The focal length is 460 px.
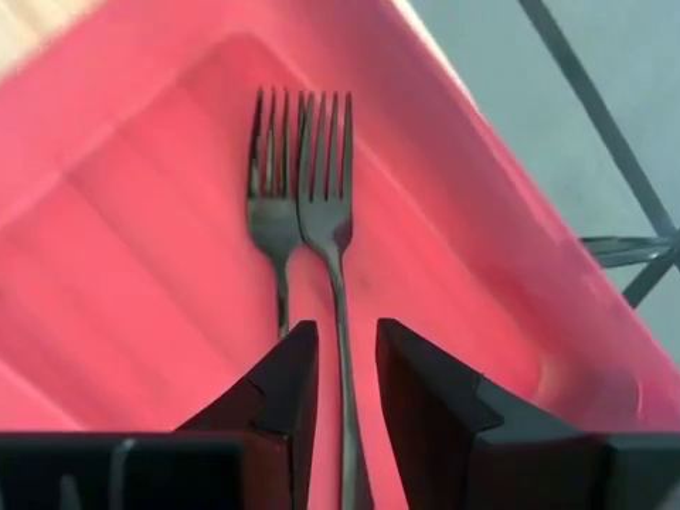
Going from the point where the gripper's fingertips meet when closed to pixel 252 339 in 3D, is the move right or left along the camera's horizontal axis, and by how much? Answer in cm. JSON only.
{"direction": "left", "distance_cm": 4.0}

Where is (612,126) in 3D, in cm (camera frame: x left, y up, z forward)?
(-77.7, 36.6, 136.1)

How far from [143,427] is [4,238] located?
0.295 ft

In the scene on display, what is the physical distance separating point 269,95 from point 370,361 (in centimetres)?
12.6

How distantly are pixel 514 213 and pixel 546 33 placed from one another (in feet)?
4.378

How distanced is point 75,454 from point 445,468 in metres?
0.056

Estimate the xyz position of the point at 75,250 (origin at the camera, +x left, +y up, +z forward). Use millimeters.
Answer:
(103, 2, 171)

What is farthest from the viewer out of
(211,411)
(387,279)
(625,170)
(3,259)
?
(625,170)

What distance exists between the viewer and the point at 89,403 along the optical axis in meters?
0.171

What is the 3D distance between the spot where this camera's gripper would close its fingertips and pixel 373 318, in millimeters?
103

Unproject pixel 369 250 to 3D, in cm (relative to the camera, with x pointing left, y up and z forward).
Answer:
(-1.3, 0.2, 21.2)

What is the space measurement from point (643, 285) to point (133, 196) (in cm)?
154.0

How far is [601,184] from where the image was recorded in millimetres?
1342

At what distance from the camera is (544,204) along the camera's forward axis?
17.6 cm

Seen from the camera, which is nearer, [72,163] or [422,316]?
[72,163]

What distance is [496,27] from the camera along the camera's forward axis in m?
1.226

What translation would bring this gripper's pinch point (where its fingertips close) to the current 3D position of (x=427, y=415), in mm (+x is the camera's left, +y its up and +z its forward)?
(-12, -8, -30)

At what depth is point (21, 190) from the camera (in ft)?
0.539

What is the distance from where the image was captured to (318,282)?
0.203m

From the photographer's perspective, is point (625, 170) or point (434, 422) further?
point (625, 170)

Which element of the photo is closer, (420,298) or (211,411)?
(211,411)

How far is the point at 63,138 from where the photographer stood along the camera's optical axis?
0.556 ft

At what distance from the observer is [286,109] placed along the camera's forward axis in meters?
0.195

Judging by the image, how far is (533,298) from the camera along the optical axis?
220 mm

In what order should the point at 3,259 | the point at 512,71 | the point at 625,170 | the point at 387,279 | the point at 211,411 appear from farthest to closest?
the point at 625,170 > the point at 512,71 > the point at 387,279 > the point at 3,259 > the point at 211,411

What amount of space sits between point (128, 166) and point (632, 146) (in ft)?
5.085

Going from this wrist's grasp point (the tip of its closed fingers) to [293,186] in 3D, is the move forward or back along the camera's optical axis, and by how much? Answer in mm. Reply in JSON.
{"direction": "forward", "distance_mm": 86}
